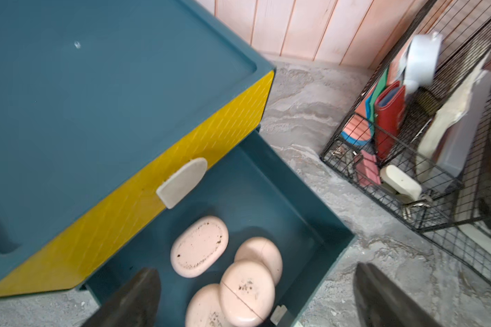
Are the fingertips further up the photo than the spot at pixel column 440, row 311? yes
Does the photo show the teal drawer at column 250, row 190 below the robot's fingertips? no
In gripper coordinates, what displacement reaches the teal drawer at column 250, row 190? 0.8 centimetres to the left / 8.1 centimetres down / 15.4 centimetres forward
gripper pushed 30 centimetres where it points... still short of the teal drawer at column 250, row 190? no
